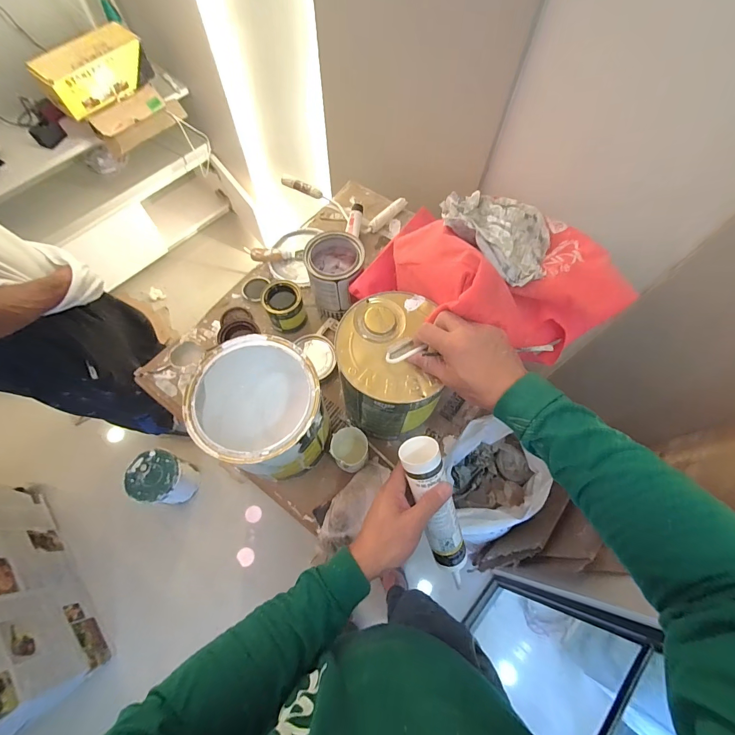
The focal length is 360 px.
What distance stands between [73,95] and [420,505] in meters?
1.552

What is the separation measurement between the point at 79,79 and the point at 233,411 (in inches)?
50.06

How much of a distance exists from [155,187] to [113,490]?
1324 millimetres

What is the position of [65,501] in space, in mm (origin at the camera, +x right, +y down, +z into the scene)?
(-1157, 516, 1393)

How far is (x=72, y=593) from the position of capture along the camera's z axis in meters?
1.207

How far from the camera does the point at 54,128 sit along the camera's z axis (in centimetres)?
126.8

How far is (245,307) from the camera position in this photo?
740 millimetres

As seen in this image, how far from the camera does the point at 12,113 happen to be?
1257 millimetres

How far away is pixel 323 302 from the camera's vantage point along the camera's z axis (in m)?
0.688

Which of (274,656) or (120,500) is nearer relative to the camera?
(274,656)

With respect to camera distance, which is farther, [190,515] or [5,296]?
[190,515]

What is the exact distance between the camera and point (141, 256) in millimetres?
1733

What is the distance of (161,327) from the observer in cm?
174.8

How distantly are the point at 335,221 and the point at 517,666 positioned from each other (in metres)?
1.578

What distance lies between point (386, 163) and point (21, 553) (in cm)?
164.0

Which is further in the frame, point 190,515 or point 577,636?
point 190,515

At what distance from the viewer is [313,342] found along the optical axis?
69.1cm

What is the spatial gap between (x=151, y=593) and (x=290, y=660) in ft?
4.160

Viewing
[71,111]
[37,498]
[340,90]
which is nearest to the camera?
[340,90]

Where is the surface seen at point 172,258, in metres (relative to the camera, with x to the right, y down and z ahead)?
(-0.996, -0.555, 1.853)

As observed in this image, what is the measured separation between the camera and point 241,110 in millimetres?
1302

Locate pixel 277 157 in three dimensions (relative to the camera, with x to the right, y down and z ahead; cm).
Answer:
(-34.1, -79.7, 137.7)

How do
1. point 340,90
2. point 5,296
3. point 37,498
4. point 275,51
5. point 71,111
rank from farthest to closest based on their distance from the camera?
point 37,498 → point 71,111 → point 275,51 → point 340,90 → point 5,296
